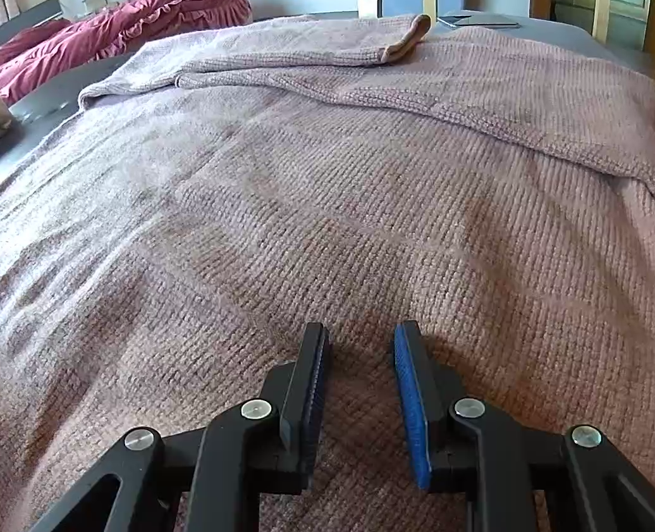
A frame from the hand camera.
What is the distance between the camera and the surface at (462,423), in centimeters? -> Roughly 7.3 cm from the viewpoint.
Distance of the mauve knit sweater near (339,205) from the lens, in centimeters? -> Around 16.5 cm.
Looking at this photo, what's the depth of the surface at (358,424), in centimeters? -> Its depth is about 10.4 cm.
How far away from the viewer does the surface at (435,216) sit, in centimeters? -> The surface at (435,216) sits about 15.2 cm away.
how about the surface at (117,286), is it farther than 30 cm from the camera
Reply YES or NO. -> NO
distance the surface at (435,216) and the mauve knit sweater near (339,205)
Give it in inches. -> Roughly 1.6 in.
